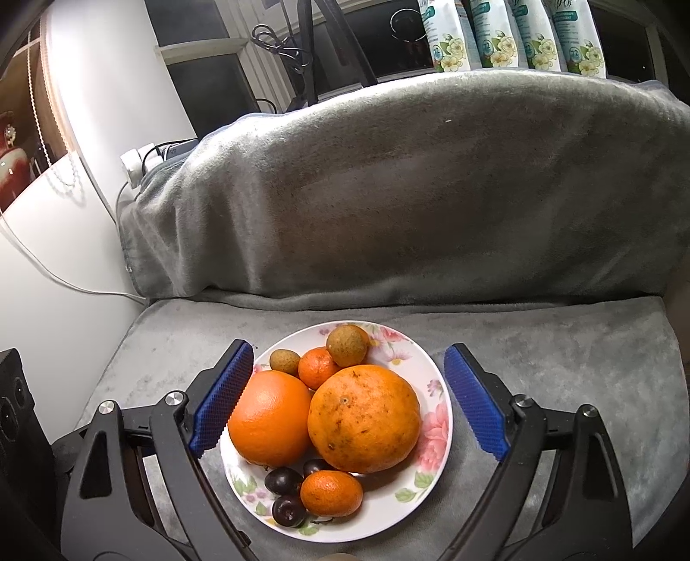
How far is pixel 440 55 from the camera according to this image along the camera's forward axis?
229mm

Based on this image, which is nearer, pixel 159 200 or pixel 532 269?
pixel 532 269

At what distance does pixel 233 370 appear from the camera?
8.9 cm

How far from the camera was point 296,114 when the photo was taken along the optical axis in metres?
0.180

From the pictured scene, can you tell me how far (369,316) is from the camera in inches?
10.39

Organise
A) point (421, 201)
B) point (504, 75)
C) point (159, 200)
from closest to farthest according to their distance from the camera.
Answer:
1. point (504, 75)
2. point (421, 201)
3. point (159, 200)

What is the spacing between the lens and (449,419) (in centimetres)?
13.4

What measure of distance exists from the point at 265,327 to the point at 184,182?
0.194 m

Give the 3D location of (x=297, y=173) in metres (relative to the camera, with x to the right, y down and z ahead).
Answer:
(-0.038, -0.076, 0.191)

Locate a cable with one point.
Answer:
[167, 143]

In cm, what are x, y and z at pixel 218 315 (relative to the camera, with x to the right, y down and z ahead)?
(-18.3, 6.2, 34.5)

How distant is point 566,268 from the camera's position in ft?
0.544

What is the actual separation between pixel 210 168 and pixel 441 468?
0.996 ft

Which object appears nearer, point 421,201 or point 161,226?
point 421,201

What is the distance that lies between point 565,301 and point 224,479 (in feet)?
1.144

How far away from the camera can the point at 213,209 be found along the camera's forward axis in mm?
253

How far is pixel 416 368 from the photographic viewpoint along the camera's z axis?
0.176 metres

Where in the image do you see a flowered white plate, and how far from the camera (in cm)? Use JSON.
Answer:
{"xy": [440, 389], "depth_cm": 15.3}

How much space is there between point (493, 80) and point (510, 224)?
104 millimetres
